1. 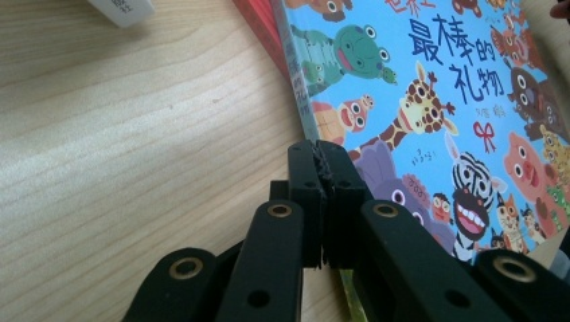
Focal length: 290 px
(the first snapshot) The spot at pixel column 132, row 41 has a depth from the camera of 121 mm.
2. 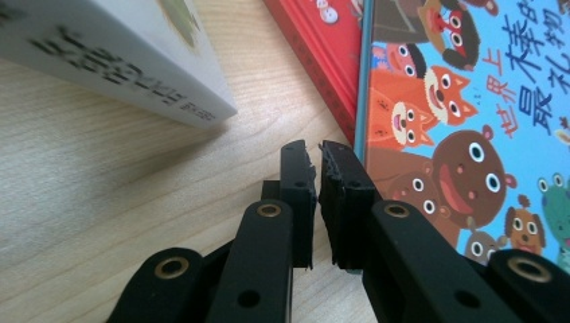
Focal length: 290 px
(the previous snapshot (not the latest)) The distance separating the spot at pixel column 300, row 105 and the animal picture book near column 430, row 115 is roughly 94 mm.
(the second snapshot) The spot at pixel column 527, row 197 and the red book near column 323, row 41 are 141 mm apart.
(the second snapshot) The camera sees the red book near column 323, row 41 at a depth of 132 mm.
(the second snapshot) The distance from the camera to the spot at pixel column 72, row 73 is 47 mm.
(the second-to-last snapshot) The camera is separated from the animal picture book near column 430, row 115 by 182 mm.
